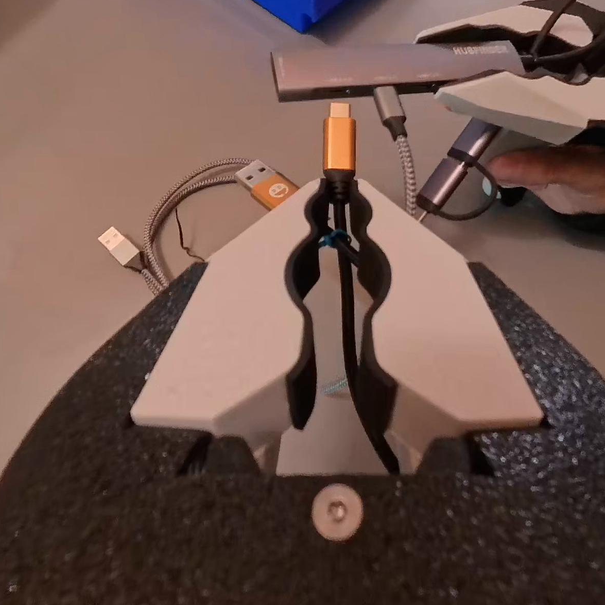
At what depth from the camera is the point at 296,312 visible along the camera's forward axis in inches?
3.34

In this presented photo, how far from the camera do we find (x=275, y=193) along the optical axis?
0.283 m

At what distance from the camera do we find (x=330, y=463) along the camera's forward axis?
0.819 feet

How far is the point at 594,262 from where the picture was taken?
27.2 centimetres

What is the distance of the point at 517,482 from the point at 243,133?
0.292 meters

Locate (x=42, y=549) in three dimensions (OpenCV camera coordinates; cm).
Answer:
(-3.1, 2.8, 6.0)

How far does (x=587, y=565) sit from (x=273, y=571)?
1.36 inches

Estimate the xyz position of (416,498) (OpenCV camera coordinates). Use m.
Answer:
(0.015, 0.023, 0.056)

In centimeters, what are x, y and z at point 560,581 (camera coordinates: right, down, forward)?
(2.8, 2.9, 4.9)

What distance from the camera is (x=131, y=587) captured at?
52 mm

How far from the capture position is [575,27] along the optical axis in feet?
0.557

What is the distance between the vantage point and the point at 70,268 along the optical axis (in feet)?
0.908

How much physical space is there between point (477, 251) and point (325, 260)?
0.347 feet

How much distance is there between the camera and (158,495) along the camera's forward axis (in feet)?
0.193

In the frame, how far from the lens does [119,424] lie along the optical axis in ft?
0.232
